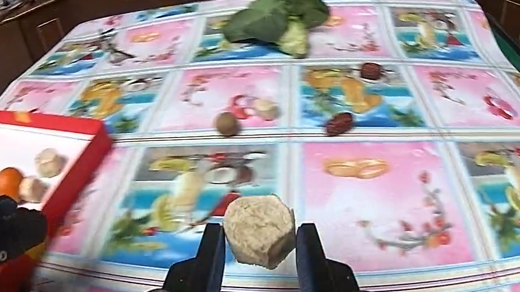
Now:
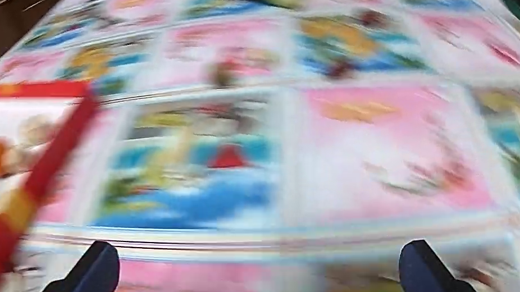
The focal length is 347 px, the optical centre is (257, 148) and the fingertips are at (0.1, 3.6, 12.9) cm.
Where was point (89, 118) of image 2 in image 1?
[100, 155]
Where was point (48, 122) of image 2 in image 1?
[60, 155]
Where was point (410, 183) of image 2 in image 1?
[397, 238]
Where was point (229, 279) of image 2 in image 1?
out of view
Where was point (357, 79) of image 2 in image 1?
[355, 134]
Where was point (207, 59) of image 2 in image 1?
[214, 105]
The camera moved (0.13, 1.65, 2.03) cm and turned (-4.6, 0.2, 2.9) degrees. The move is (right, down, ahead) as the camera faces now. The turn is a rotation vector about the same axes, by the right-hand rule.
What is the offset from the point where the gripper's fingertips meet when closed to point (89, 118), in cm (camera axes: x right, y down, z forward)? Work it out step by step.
Same point in image 1: (100, 155)
Lens distortion: too large to triangulate
Depth by eye ≈ 27.2 cm
Right of the camera ≈ -14.5 cm
Down from the camera ≈ -2.6 cm
Offset = (right, down, depth) - fingertips = (-14.5, -2.6, 27.2) - (0.1, 3.6, 12.9) = (-14.6, -6.2, 14.3) cm
Would the fingertips close on that exact spot? no
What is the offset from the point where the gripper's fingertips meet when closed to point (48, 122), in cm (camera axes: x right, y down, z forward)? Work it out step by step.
Same point in image 1: (60, 155)
Lens distortion: too large to triangulate
Depth by eye ≈ 26.8 cm
Right of the camera ≈ -18.6 cm
Down from the camera ≈ -2.3 cm
Offset = (right, down, depth) - fingertips = (-18.6, -2.3, 26.8) - (0.1, 3.6, 12.9) = (-18.7, -5.9, 13.9) cm
Would the fingertips close on that exact spot? no
